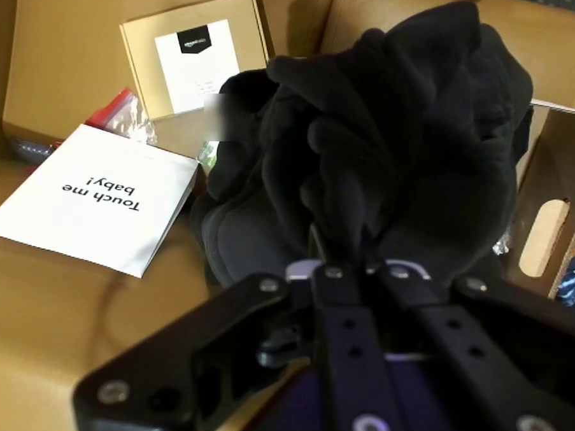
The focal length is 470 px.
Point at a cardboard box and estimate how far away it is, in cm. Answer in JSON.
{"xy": [196, 58], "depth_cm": 78.7}
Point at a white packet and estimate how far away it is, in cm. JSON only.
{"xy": [90, 201], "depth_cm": 72.6}
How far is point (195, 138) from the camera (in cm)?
85.2
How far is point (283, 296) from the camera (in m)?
0.119
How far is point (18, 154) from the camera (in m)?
0.949
